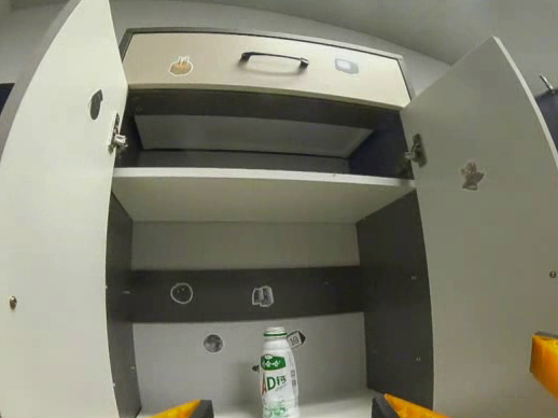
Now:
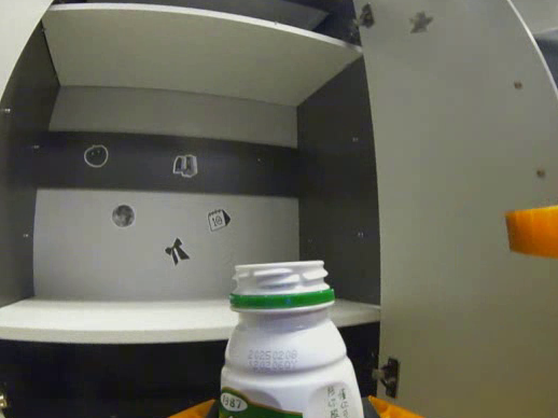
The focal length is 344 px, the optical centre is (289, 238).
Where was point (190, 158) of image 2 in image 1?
[265, 290]
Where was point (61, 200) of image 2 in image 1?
[156, 333]
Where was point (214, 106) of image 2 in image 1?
[280, 233]
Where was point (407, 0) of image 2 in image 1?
[454, 143]
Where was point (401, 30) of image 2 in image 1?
[450, 179]
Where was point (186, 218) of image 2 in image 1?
[268, 340]
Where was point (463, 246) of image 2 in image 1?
[496, 390]
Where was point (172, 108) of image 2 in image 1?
[242, 240]
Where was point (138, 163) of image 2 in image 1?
[219, 297]
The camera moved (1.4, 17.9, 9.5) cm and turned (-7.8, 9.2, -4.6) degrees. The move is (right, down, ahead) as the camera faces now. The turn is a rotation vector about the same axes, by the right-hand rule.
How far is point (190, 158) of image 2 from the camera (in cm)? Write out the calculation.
In image 1: (265, 290)
Lens distortion: too large to triangulate
Depth by eye ≈ 59.7 cm
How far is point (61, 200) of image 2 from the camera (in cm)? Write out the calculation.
In image 1: (156, 333)
Lens distortion: too large to triangulate
Depth by eye ≈ 49.9 cm
